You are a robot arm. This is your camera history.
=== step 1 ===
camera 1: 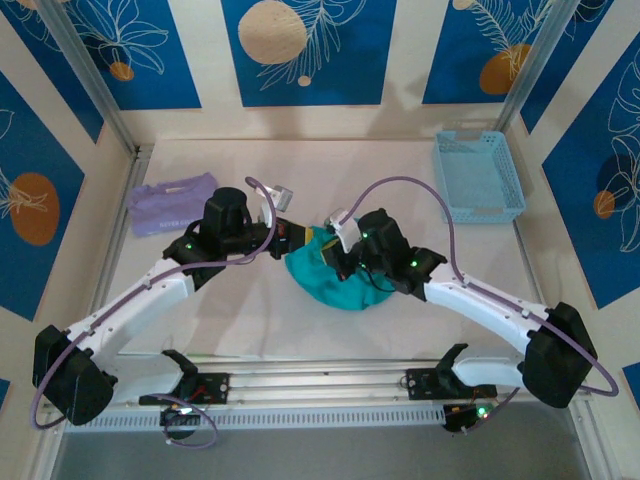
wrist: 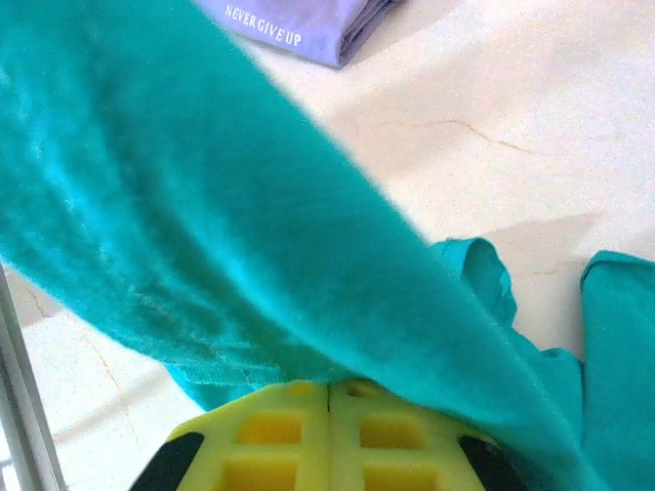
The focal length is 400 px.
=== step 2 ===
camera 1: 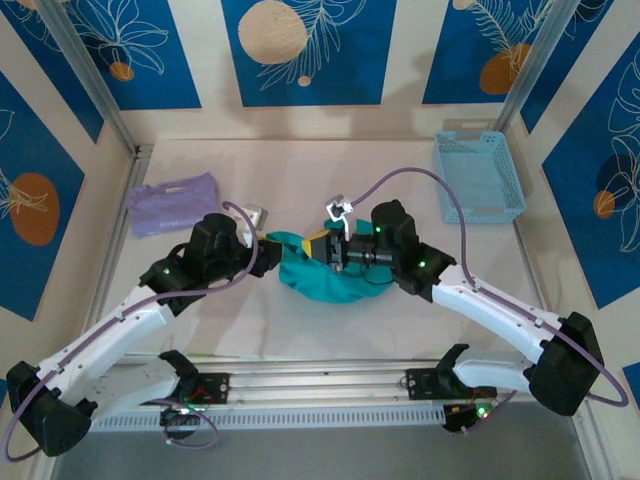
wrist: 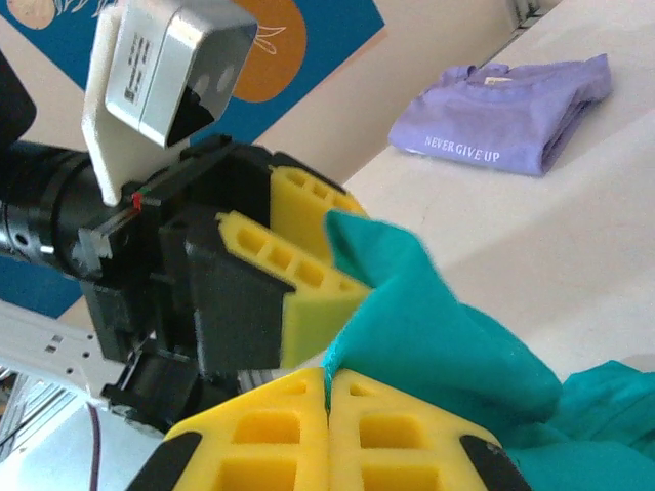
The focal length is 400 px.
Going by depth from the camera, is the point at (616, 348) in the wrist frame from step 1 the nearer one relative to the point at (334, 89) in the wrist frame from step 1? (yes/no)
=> yes
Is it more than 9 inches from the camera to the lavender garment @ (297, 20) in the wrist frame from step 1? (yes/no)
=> yes
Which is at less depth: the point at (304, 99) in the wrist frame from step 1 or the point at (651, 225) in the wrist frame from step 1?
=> Between the point at (651, 225) in the wrist frame from step 1 and the point at (304, 99) in the wrist frame from step 1, the nearer to the camera turns out to be the point at (651, 225) in the wrist frame from step 1.
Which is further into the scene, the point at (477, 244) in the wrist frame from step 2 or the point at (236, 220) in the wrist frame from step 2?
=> Of the two, the point at (477, 244) in the wrist frame from step 2 and the point at (236, 220) in the wrist frame from step 2, the farther is the point at (477, 244) in the wrist frame from step 2.
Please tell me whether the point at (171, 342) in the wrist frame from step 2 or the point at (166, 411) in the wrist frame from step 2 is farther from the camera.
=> Of the point at (171, 342) in the wrist frame from step 2 and the point at (166, 411) in the wrist frame from step 2, the camera is farther from the point at (166, 411) in the wrist frame from step 2.
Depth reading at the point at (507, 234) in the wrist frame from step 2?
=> The estimated depth of the point at (507, 234) in the wrist frame from step 2 from the camera is 16.6 inches.
